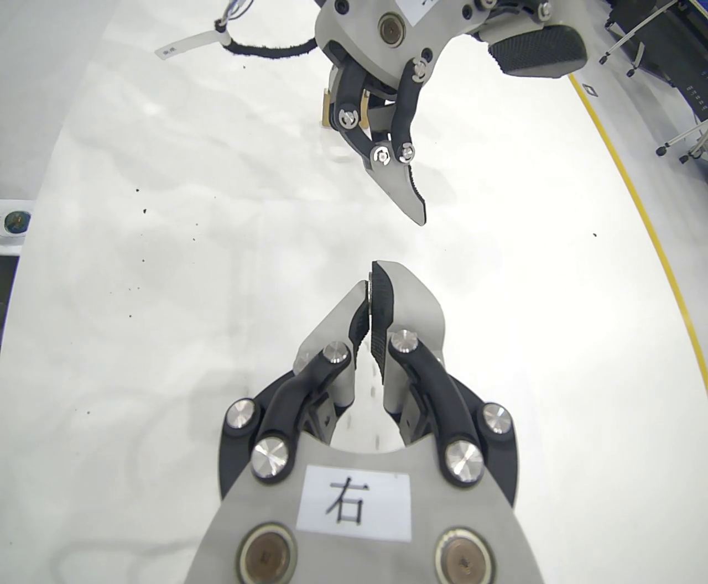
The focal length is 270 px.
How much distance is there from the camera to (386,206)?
23.4cm

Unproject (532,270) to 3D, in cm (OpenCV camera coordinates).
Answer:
(16.2, -0.5, 23.9)

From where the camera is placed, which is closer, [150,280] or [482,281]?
[150,280]

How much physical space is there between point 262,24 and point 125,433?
427mm

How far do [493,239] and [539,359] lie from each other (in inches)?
4.32

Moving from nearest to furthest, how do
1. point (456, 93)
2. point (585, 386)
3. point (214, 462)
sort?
point (214, 462)
point (585, 386)
point (456, 93)

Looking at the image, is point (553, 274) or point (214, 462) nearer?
point (214, 462)

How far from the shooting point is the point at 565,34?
0.116m

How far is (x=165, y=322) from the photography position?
174 mm

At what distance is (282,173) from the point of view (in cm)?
22.9

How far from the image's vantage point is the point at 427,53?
119 mm

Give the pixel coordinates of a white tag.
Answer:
(191, 45)

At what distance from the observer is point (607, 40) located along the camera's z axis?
95.39 inches

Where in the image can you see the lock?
(326, 114)

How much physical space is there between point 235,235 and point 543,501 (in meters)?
0.300

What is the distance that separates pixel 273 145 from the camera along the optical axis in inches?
9.39

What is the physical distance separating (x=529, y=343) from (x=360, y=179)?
0.660ft

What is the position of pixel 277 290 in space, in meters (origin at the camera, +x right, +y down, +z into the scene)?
(-0.058, 0.010, 0.193)

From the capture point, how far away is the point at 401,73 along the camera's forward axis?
4.70 inches

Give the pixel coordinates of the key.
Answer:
(368, 290)
